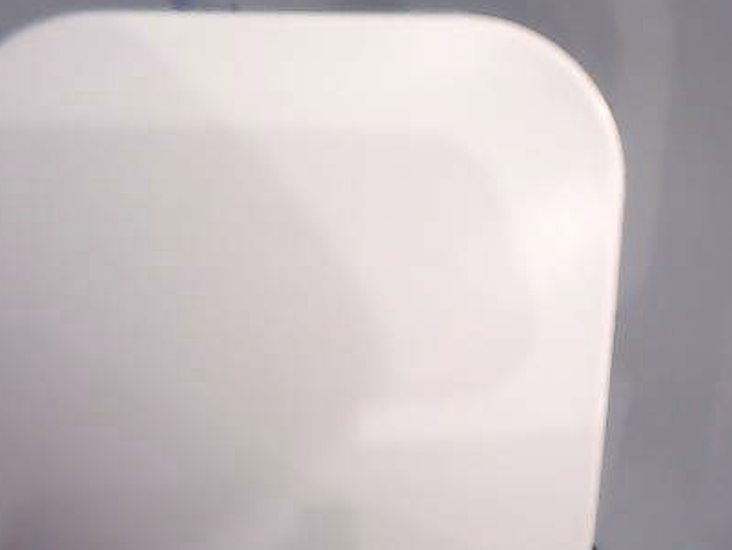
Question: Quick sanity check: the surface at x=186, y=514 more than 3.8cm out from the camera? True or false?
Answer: true

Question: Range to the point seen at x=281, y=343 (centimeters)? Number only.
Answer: 8

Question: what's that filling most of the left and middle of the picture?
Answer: a smooth white object with rounded corners

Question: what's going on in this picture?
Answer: it's a blurry close-up of a smooth, pale thing with rounded corners and soft shadows on it, against a grey background.

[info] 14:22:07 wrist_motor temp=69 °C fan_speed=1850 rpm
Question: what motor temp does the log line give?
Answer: 69 °C

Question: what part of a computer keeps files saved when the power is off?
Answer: the storage drive, like an ssd or hard disk

